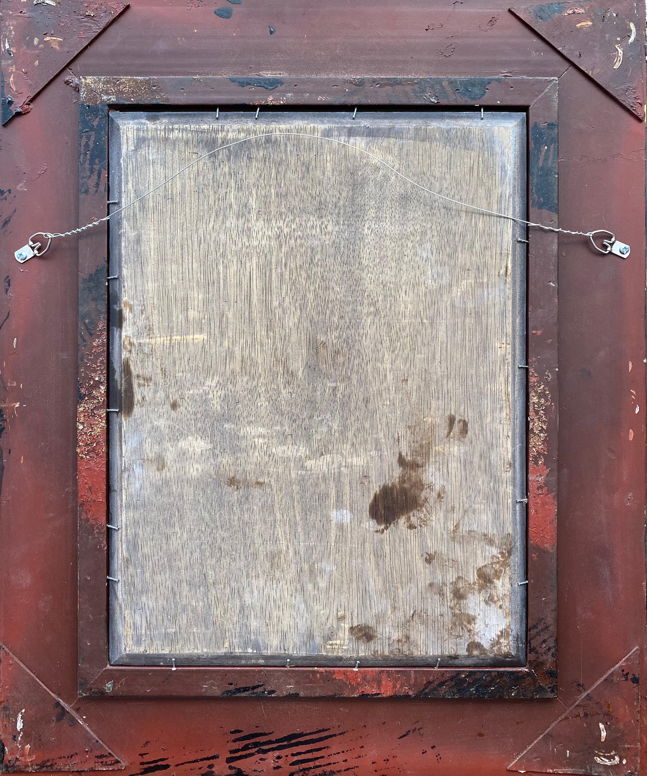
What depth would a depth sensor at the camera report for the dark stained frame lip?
410 millimetres.

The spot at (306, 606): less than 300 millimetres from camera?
No.

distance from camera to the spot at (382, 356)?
416 millimetres.

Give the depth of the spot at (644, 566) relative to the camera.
419 millimetres.

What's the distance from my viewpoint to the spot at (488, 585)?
416 millimetres.

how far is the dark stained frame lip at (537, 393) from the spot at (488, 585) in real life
148 millimetres.

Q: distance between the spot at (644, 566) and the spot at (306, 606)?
257 millimetres.

